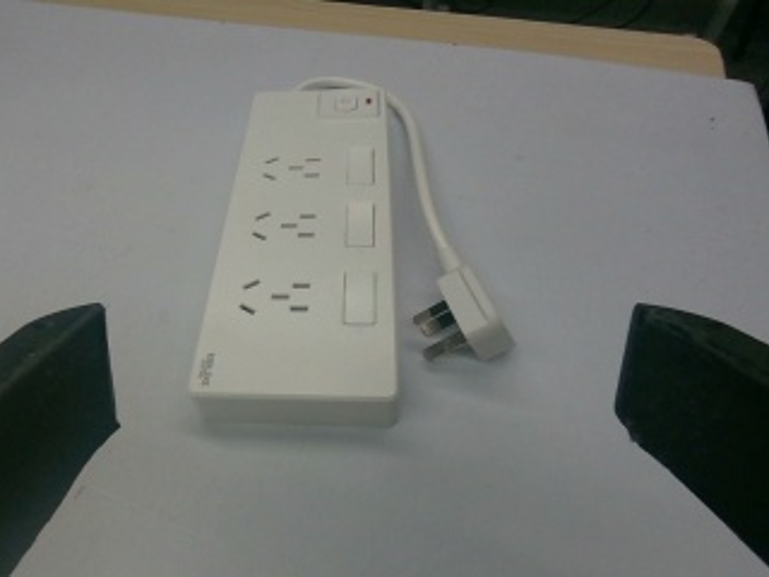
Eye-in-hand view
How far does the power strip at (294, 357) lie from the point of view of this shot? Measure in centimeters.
21.8 centimeters.

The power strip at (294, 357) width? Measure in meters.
0.083 meters.

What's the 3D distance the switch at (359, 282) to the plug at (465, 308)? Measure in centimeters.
4.8 centimeters.

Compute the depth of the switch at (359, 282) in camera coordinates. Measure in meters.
0.238 meters.

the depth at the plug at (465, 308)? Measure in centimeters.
21.8 centimeters.

